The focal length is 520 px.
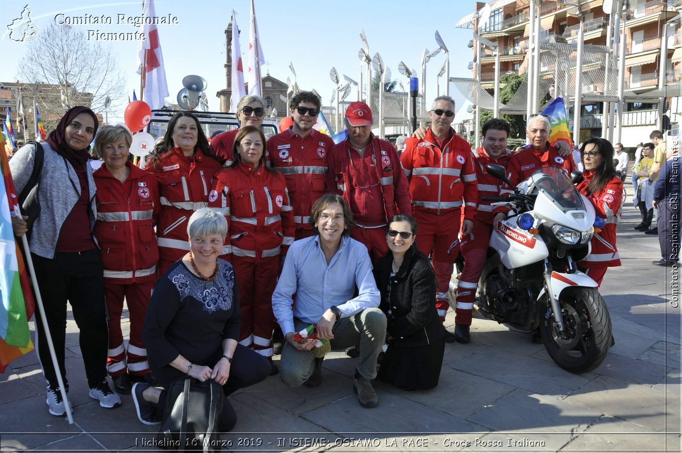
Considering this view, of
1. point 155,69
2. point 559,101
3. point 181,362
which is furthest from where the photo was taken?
point 155,69

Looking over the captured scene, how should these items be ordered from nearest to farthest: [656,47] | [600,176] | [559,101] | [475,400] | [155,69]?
[475,400] < [600,176] < [559,101] < [155,69] < [656,47]

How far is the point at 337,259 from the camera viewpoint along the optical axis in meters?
3.75

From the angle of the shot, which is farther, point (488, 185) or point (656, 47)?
point (656, 47)

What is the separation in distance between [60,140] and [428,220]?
3.04 meters

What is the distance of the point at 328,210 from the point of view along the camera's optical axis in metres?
3.68

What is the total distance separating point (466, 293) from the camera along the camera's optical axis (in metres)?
4.86

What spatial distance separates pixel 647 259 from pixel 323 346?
734 centimetres

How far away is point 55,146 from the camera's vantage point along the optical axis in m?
3.38

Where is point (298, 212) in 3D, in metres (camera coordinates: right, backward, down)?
(-0.36, -4.40, -0.12)

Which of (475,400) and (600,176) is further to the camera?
(600,176)

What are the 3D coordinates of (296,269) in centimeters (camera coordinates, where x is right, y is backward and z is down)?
(-32, -376, 31)

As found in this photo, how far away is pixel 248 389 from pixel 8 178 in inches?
81.0

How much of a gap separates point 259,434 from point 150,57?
9.06m

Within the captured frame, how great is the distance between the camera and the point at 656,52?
3516 centimetres

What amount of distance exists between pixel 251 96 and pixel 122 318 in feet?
9.31

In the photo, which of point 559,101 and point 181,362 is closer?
point 181,362

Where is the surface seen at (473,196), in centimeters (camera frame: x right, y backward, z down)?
(124, -486, -28)

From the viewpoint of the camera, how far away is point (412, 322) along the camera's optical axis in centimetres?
360

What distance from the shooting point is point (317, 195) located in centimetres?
441

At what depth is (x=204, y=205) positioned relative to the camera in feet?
13.1

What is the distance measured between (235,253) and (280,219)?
17.4 inches

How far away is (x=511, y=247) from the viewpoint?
4395 millimetres
